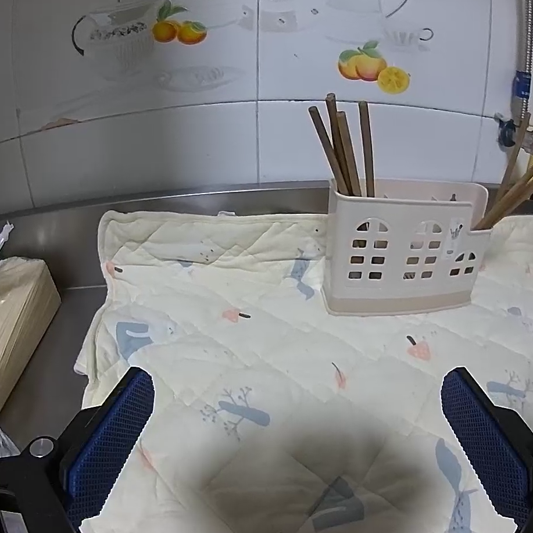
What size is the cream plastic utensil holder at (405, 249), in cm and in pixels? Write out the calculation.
True size ≈ 15.6 cm
Opposite edges: (404, 313), (409, 180)
Apparent size = √((409 - 404)² + (313 - 180)²) = 133 px
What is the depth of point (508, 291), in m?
0.449
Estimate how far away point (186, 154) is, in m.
0.419
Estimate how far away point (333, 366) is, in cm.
33.8
